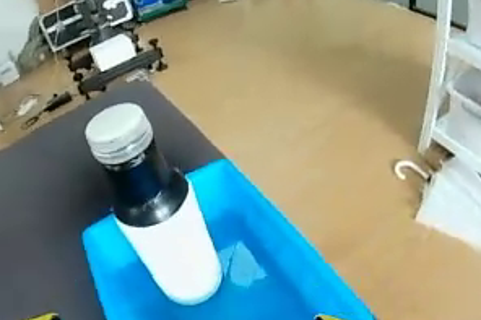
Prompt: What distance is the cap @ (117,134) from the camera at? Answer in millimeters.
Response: The distance between the lens and the cap @ (117,134) is 197 mm.

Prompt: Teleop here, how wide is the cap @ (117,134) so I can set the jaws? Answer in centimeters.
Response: Edge to edge, the cap @ (117,134) spans 3.9 cm.

